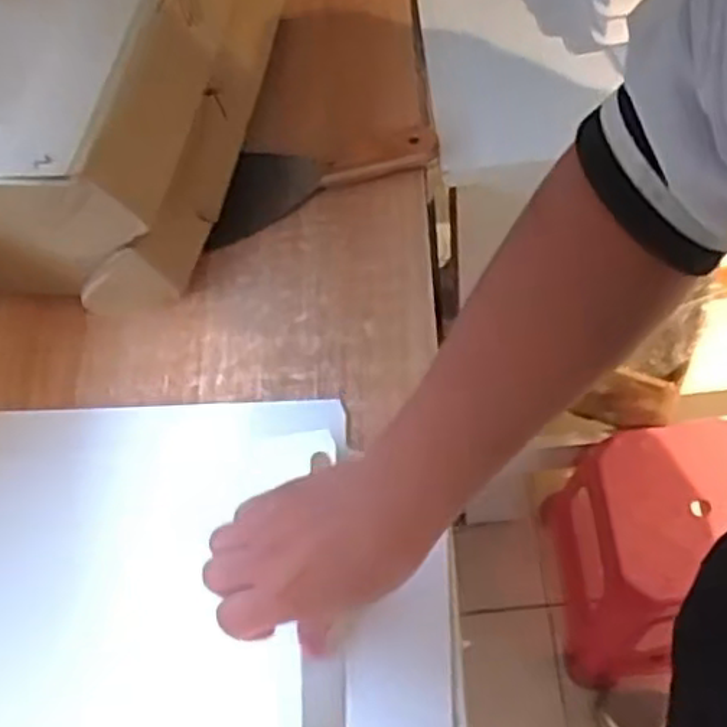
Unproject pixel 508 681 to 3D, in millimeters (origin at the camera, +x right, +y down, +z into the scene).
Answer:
(221, 486, 1250)

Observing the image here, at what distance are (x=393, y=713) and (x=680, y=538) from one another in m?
0.670

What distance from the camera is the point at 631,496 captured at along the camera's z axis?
3.436 feet

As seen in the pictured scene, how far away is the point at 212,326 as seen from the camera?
601mm

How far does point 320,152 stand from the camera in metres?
0.673

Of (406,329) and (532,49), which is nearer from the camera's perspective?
(406,329)

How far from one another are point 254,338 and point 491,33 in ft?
1.136

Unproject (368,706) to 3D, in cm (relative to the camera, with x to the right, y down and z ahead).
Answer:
(0.3, 18.8, 45.1)

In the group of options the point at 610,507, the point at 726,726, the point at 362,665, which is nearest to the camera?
the point at 726,726

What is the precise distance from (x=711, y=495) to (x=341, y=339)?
667 mm

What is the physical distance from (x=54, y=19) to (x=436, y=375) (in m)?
0.412

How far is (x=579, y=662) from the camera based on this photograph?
3.917 ft

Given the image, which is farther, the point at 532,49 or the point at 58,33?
the point at 532,49

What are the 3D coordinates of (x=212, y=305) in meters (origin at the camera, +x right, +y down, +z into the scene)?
(-0.106, -0.040, 0.611)

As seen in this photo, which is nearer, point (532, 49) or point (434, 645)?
point (434, 645)

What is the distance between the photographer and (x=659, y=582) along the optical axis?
982 millimetres

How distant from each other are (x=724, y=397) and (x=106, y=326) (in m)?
1.175

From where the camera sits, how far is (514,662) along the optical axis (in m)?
1.261

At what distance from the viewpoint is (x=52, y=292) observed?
2.082 ft

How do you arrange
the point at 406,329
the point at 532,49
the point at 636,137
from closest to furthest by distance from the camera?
the point at 636,137 → the point at 406,329 → the point at 532,49

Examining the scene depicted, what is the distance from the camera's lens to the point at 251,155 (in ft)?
2.258

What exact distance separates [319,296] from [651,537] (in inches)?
24.06

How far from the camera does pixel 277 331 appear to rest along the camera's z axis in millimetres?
600
